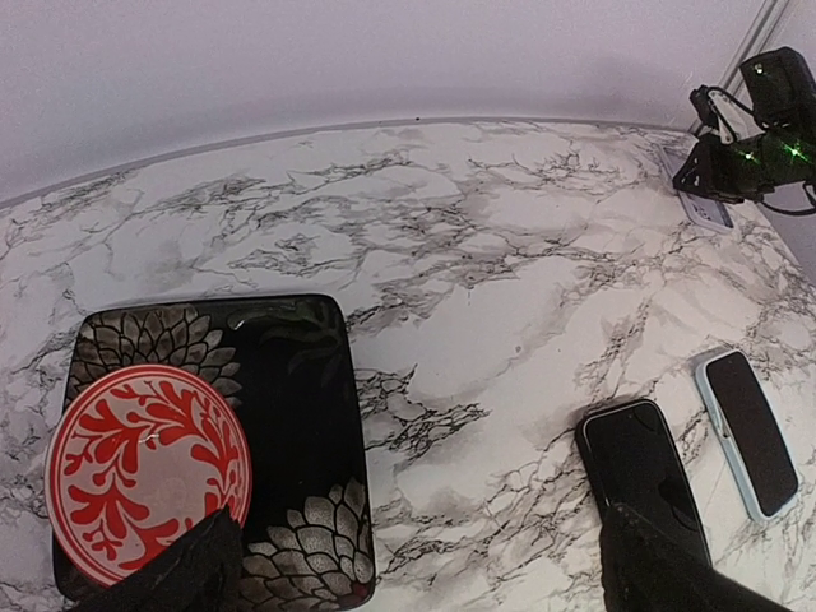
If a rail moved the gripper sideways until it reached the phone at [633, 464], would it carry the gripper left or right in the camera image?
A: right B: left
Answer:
A
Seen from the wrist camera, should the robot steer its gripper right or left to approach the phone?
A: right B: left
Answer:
A
